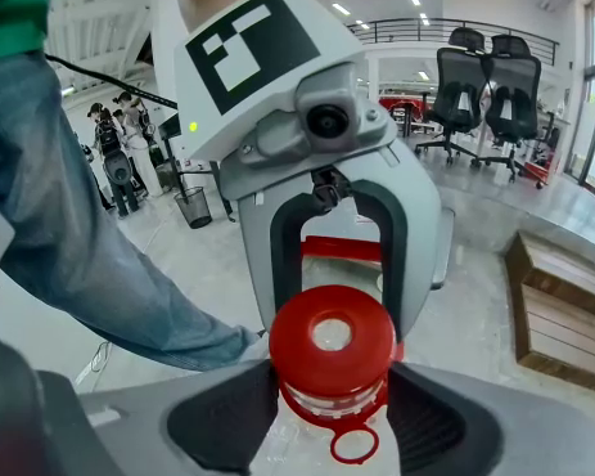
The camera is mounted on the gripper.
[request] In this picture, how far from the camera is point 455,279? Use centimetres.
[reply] 70.2 centimetres.
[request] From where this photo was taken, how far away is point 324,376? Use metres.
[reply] Roughly 0.066 metres from the viewpoint.
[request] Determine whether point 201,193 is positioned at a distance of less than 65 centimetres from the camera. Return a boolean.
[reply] false
